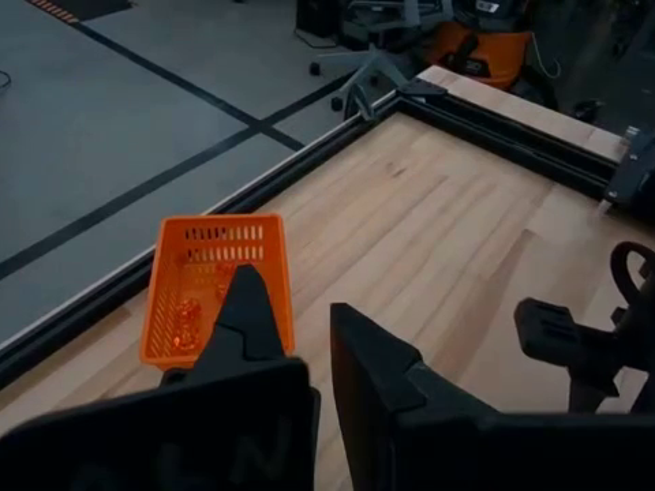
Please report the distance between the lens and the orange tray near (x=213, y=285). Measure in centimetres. 43 cm
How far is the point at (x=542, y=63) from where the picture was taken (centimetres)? 265 cm
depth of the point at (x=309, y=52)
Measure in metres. 2.87 m
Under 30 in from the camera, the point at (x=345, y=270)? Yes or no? Yes
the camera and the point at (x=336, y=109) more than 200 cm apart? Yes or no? Yes
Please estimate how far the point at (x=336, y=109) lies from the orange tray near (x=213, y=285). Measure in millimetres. 2105 mm
